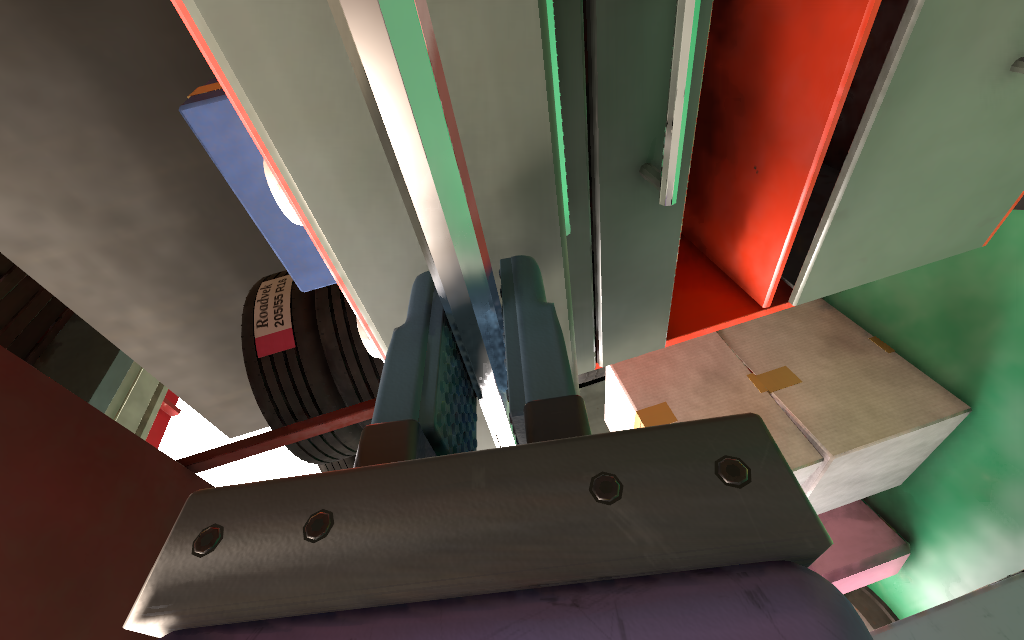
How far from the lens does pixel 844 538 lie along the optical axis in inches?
39.82

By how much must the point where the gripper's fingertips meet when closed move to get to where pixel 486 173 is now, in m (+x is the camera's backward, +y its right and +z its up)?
(0.009, 0.000, 0.040)

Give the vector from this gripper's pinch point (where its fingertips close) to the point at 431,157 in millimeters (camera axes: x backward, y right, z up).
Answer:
(59, -6, 25)

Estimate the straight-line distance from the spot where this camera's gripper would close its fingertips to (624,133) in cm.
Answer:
26.6

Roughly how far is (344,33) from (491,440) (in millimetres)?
187

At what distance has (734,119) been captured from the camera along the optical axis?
1.663 feet

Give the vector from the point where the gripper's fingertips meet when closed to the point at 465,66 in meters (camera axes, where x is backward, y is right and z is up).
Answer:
(0.028, -0.004, 0.060)

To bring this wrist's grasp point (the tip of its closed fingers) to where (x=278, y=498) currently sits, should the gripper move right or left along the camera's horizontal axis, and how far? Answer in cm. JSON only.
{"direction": "left", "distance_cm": 3.0}

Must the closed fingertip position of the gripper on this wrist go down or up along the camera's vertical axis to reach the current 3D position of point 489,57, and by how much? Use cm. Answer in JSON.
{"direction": "up", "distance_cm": 6.2}

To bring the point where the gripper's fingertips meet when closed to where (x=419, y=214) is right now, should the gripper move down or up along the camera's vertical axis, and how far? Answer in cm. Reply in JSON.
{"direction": "up", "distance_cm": 1.7}

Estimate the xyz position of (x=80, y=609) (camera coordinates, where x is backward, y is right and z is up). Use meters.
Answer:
(-0.680, -0.703, -0.471)

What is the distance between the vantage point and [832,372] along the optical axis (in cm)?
86.8

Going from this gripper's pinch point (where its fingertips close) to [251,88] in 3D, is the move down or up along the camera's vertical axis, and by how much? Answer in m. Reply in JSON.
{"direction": "up", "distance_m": 0.050}

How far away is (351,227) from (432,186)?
0.058 meters

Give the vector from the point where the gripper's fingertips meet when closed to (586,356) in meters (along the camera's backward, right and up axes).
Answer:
(-0.373, 0.098, -0.047)

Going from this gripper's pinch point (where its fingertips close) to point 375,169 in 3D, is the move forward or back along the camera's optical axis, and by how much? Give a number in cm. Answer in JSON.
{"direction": "back", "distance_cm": 1.7}

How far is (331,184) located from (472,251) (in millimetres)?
53

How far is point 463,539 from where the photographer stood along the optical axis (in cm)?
5.8

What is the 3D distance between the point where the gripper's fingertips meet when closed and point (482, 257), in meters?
0.042

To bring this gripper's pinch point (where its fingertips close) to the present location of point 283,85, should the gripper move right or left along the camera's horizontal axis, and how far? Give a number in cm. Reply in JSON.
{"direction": "left", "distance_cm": 4.5}
